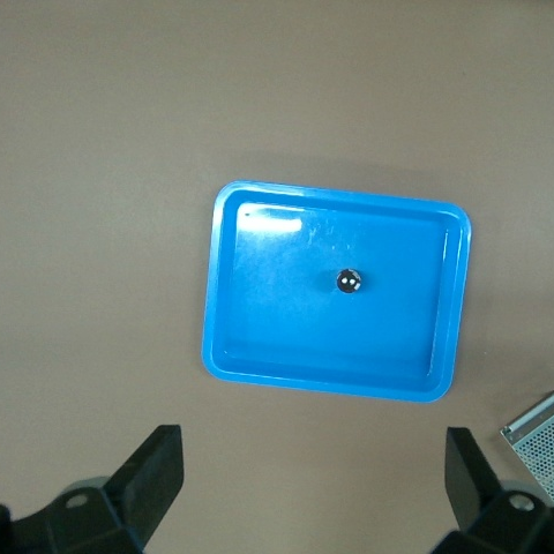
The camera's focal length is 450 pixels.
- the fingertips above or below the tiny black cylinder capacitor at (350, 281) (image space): below
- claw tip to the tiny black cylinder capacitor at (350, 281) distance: 15.6 inches
